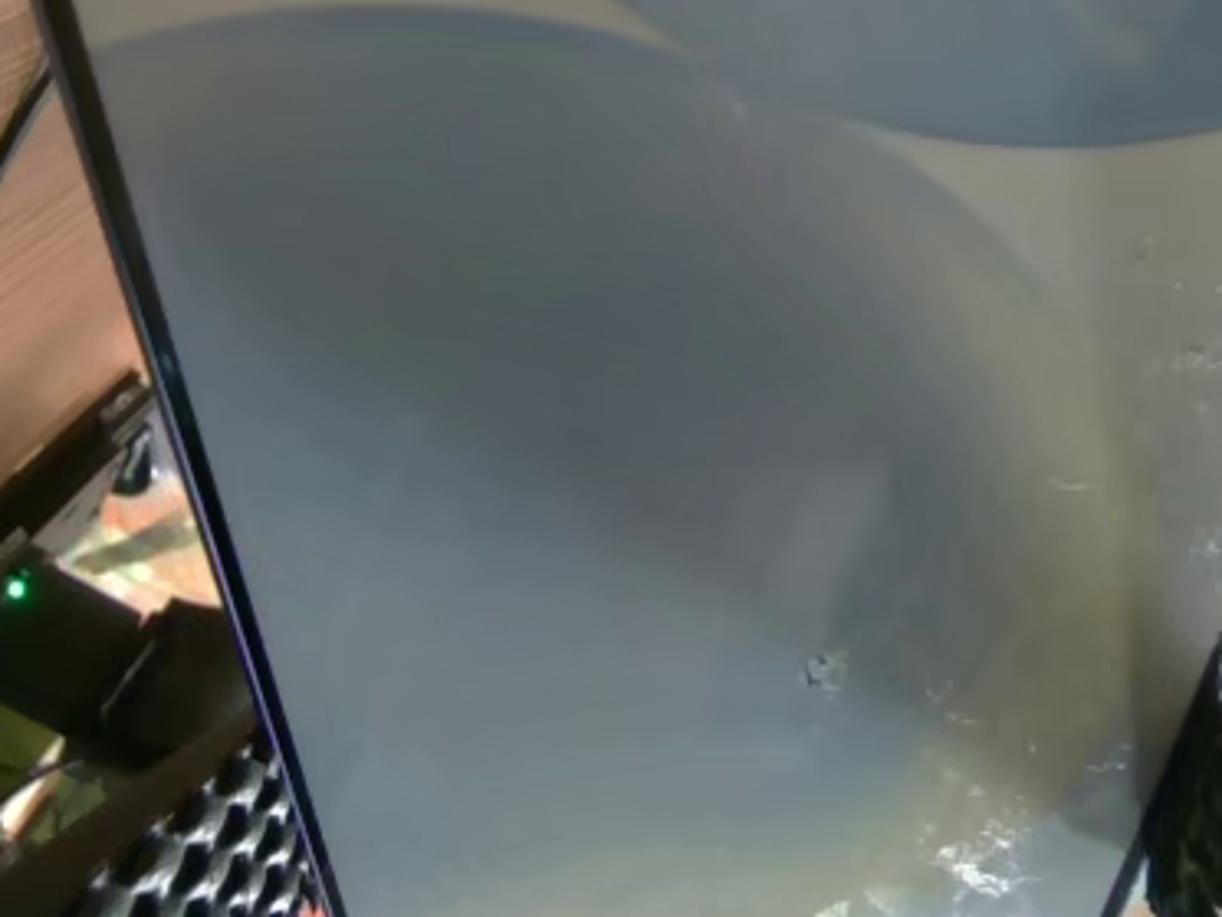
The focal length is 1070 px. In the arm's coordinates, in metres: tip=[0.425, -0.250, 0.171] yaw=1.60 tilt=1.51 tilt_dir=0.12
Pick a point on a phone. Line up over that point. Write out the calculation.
Phone: pixel (767, 165)
Spot straight below the gripper: (681, 757)
Offset right in the picture: about 0.048 m
Offset up in the picture: about 0.017 m
Picture right, in the arm's axes = (cos(yaw), sin(yaw)) = (cos(1.60), sin(1.60)) = (-0.029, 1.000)
Picture up, in the arm's axes = (-sin(yaw), cos(yaw)) = (-1.000, -0.029)
Move = offset right * picture right + offset up * picture up = 0.048 * (-0.029, 1.000) + 0.017 * (-1.000, -0.029) = (-0.018, 0.048) m
New position = tip + move = (0.425, -0.250) + (-0.018, 0.048) = (0.407, -0.202) m
Length of the move = sqrt((-0.018)^2 + 0.048^2) = 0.051 m
Already lined up (within 0.02 m)? 0.051 >= 0.02, so no
